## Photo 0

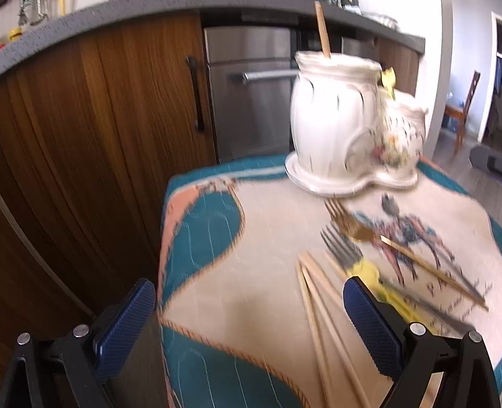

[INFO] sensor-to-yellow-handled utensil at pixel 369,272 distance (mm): 173
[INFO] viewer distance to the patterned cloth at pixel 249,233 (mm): 219
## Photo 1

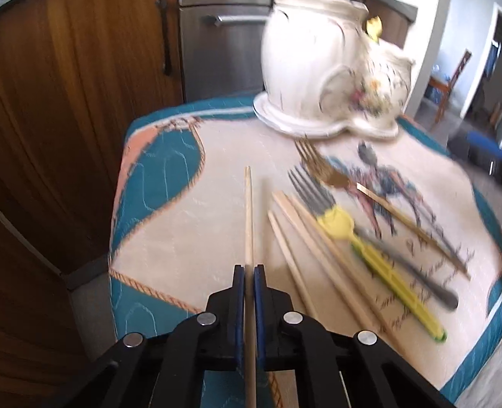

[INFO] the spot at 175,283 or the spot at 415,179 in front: spot at 175,283
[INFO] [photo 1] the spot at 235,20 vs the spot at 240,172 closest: spot at 240,172
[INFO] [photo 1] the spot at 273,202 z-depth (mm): 180
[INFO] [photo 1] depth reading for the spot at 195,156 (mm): 205
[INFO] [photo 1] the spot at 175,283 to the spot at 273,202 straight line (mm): 93
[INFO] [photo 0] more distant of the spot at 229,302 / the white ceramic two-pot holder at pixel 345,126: white ceramic two-pot holder at pixel 345,126
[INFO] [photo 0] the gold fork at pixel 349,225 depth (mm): 224
